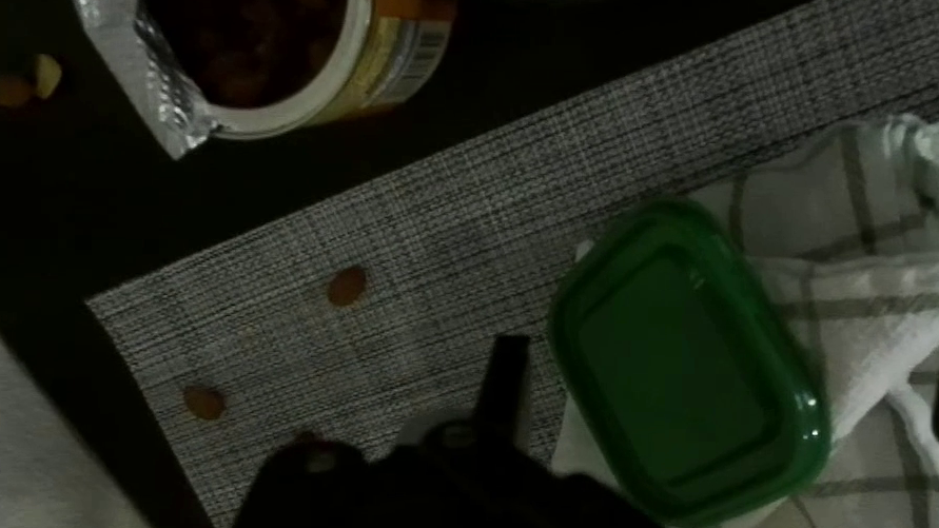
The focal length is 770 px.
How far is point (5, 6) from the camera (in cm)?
28.6
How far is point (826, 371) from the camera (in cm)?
19.1
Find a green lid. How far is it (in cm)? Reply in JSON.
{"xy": [681, 362], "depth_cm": 21.7}
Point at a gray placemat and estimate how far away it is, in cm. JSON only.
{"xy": [461, 230], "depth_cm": 27.2}
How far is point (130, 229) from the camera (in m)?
0.30
